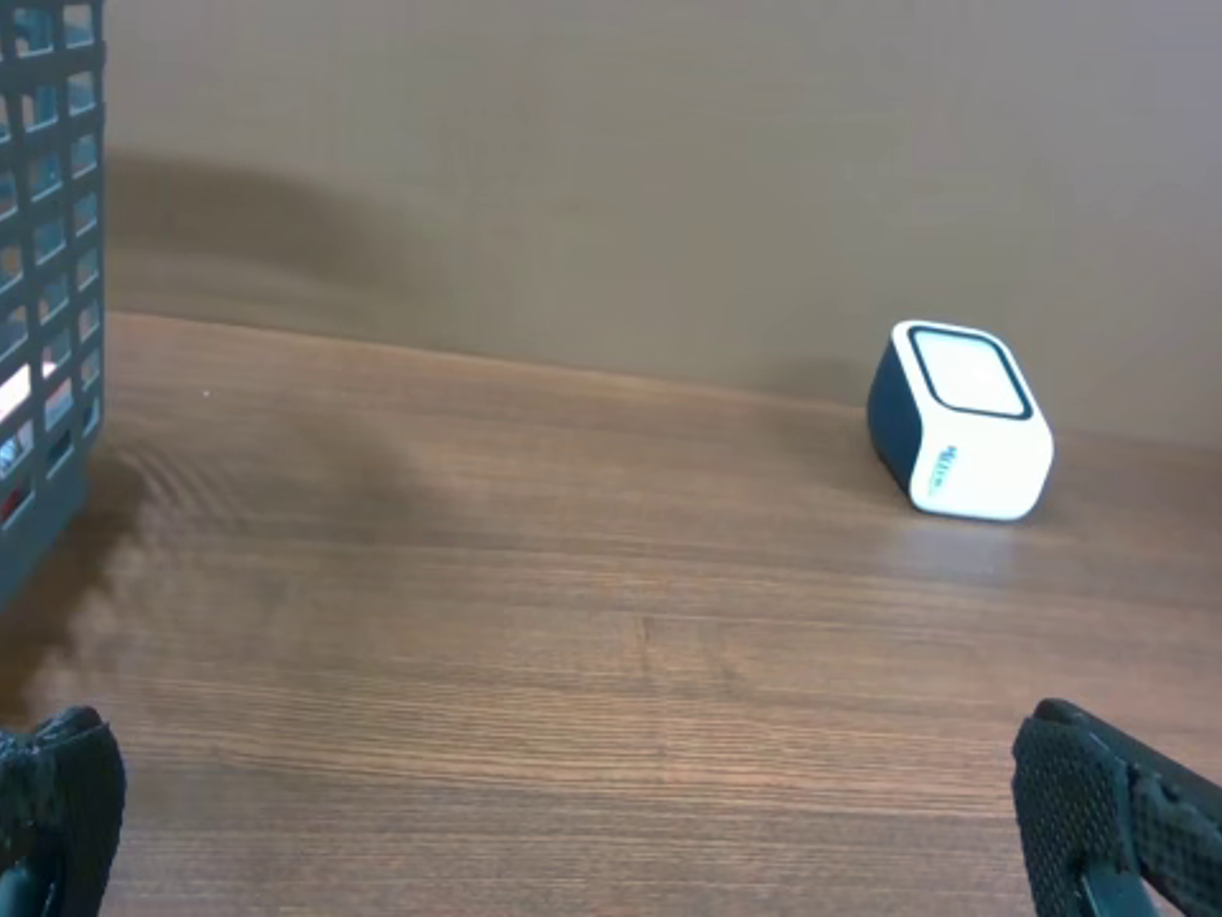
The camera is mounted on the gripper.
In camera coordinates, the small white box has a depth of 0.510 m.
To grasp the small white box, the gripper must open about 0.114 m.
